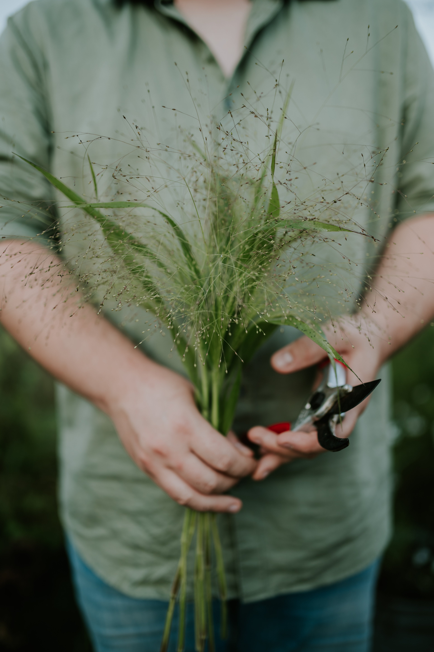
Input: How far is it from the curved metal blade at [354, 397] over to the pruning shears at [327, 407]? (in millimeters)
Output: 62 mm
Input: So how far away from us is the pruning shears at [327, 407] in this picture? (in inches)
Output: 22.9 in
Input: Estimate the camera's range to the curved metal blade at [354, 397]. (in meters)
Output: 0.525 m
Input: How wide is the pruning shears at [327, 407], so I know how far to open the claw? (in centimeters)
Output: 6.4 cm
